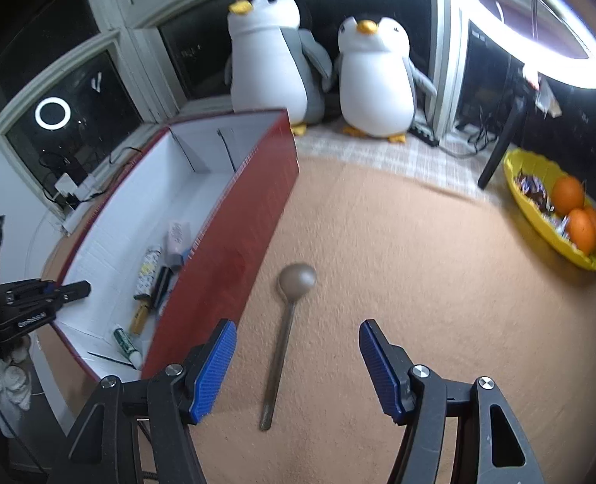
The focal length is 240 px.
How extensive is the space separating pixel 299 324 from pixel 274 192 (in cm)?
13.8

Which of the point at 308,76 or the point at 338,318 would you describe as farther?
the point at 308,76

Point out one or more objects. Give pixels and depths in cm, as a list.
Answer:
- spoon [286,324]: 20.9 cm

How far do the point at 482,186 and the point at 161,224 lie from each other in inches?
18.85

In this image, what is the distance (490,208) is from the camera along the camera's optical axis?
0.817 ft

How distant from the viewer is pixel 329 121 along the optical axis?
0.409m

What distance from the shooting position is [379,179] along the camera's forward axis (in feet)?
0.982

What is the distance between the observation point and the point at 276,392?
176 mm

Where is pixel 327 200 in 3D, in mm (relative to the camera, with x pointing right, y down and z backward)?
(36, -52, -289)

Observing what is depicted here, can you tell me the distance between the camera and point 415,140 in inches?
13.75

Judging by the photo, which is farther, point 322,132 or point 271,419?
point 322,132

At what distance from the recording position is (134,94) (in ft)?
1.577

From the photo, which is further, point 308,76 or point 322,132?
point 322,132

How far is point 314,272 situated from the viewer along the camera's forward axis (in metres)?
0.233

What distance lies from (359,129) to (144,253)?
379 millimetres

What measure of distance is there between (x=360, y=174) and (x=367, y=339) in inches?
10.14

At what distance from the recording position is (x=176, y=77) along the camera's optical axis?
20.00 inches

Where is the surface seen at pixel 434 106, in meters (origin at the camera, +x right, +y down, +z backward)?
(0.239, -0.245, -0.322)
